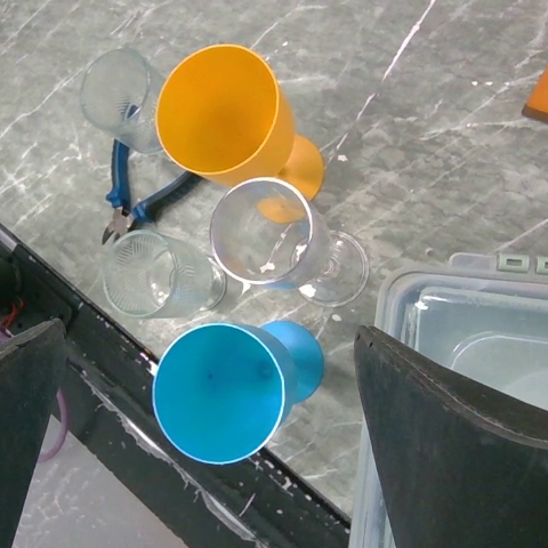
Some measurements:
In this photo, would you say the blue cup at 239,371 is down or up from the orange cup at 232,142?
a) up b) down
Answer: b) down
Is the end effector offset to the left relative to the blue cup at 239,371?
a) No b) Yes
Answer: b) Yes
